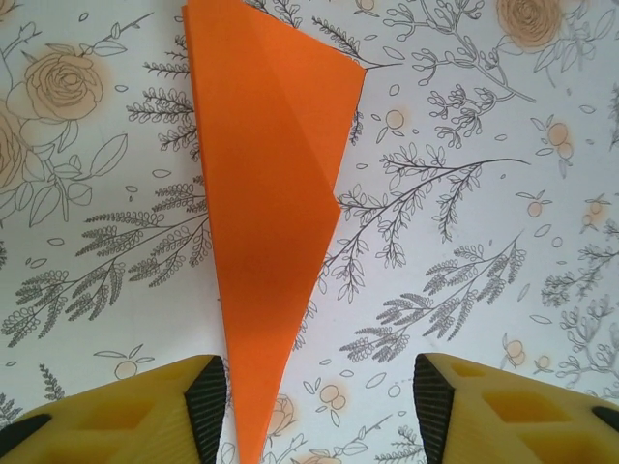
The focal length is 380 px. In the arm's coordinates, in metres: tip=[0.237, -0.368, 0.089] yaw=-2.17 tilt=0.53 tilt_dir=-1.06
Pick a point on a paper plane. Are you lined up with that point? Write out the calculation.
Paper plane: pixel (272, 222)
Where the gripper would land: (277, 315)
Gap right in the picture ≈ -0.002 m
Gap up in the picture ≈ 0.040 m
Picture right, in the arm's axes = (cos(yaw), sin(yaw)) = (cos(-2.17), sin(-2.17)) = (-0.564, -0.826)
Picture up, in the arm's axes = (-sin(yaw), cos(yaw)) = (0.826, -0.564)
Move = gap right × picture right + gap up × picture up = -0.002 × (-0.564, -0.826) + 0.040 × (0.826, -0.564) = (0.034, -0.021) m
Target = tip + move = (0.237, -0.368) + (0.034, -0.021) = (0.271, -0.389) m
Distance to move = √(0.034² + (-0.021)²) = 0.040 m
Lined up (within 0.02 m)? 0.040 ≥ 0.02, so no
